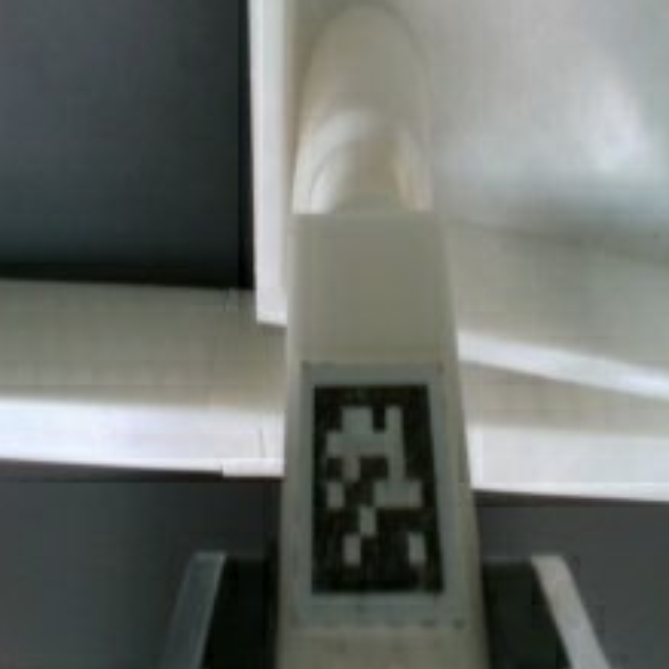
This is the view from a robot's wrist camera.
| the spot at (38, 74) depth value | 0.135m |
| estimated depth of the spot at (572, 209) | 0.139m |
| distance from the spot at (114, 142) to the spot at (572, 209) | 0.134m |
